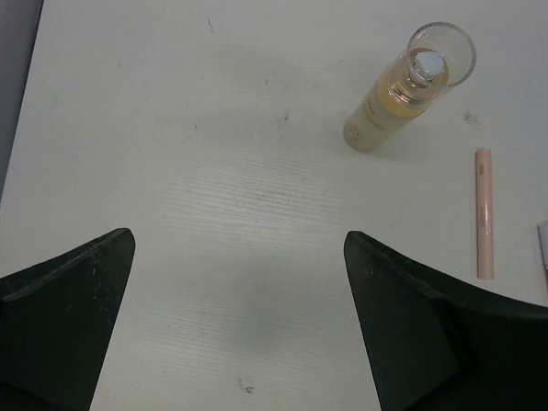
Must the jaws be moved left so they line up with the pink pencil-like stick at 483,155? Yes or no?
No.
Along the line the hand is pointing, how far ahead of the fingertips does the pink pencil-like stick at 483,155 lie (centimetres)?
Something like 18.0 centimetres.
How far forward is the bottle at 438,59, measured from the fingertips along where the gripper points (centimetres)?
12.1 centimetres.
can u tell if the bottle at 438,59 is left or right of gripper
Right, I think.
